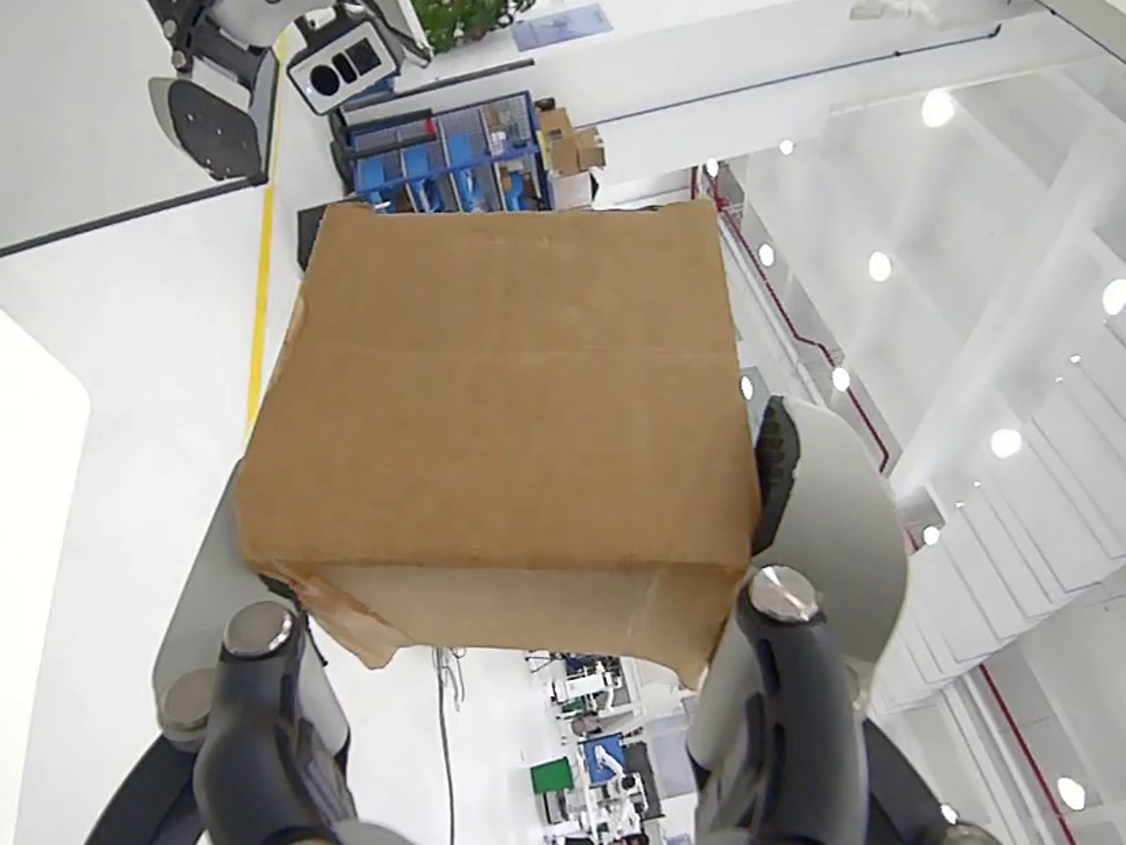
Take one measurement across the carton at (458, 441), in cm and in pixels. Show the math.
Real size ≈ 8.0 cm
Opposite edges: (250, 441), (751, 441)
Apparent size = 751 - 250 = 501 px
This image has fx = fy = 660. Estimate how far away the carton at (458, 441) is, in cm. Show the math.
Distance from the camera = focal length * real size / apparent size = 660 * 8.0 / 501 = 10.5 cm
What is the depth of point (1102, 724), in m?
4.096
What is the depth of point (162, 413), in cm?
214.8
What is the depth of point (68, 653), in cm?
151.0
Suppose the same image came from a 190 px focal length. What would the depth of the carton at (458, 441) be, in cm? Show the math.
Distance from the camera = focal length * real size / apparent size = 190 * 8.0 / 501 = 3.0 cm
